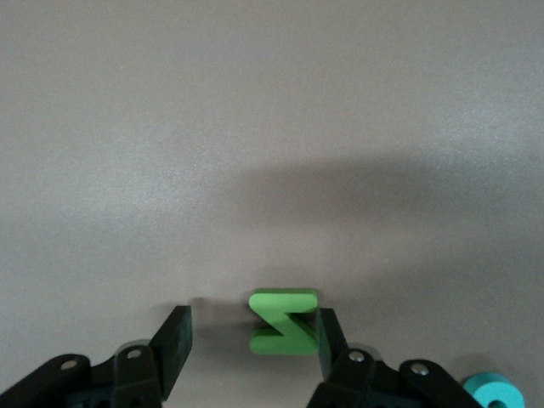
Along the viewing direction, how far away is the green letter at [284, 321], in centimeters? 15.6
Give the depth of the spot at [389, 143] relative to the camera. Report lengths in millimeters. 154
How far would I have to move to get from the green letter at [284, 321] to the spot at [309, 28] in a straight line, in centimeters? 13.7
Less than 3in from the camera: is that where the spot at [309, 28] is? no
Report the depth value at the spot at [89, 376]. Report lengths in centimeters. 10.6
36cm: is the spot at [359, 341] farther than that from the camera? no
